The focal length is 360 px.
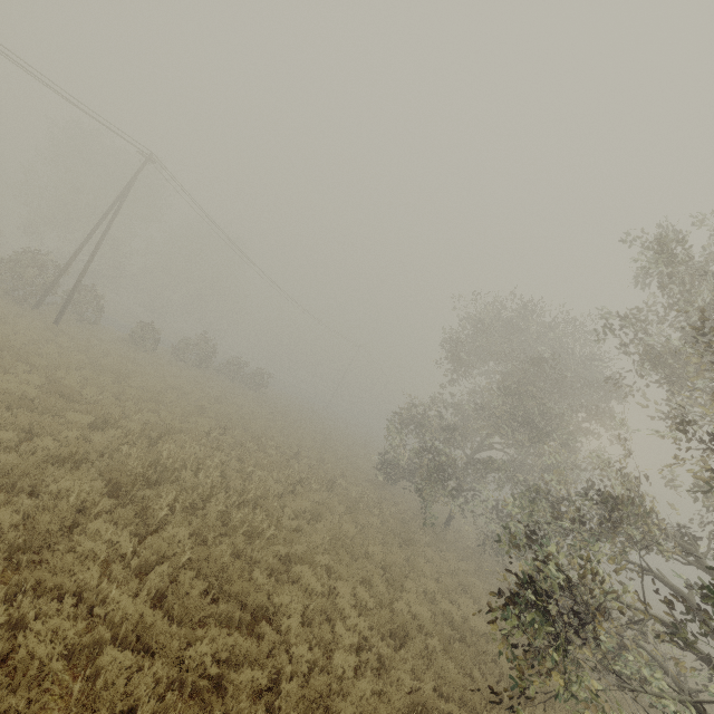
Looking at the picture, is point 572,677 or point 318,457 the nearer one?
point 572,677

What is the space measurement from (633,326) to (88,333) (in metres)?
28.1

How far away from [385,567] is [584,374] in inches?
592

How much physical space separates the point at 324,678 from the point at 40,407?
10509 mm

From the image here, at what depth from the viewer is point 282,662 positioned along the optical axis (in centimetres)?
611

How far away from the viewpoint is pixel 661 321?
1045cm

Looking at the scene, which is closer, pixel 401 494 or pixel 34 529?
pixel 34 529

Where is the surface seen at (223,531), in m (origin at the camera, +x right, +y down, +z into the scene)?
(-3.27, 4.28, 8.76)

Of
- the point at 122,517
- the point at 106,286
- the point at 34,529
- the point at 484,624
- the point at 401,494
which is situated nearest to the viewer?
the point at 34,529

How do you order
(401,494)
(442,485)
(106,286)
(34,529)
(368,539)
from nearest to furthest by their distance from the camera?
(34,529)
(368,539)
(442,485)
(401,494)
(106,286)

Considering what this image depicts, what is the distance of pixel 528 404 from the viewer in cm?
1734

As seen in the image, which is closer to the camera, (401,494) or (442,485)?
(442,485)

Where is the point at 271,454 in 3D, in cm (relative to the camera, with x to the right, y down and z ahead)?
(-423, 484, 1769)

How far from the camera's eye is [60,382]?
42.4 ft

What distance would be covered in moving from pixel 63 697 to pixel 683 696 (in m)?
9.47

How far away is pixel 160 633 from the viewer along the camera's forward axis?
18.3ft

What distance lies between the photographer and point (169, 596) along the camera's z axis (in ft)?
20.1

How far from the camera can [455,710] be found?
6.80m

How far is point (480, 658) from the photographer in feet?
31.4
